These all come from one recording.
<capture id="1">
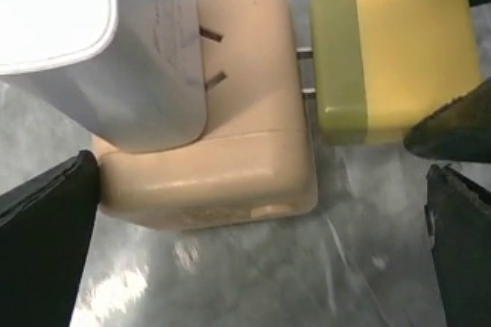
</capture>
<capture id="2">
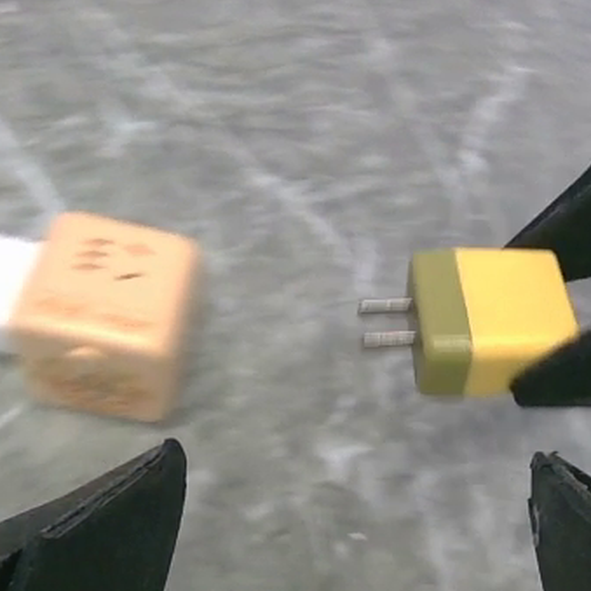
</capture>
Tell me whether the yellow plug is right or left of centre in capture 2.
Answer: right
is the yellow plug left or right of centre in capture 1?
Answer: right
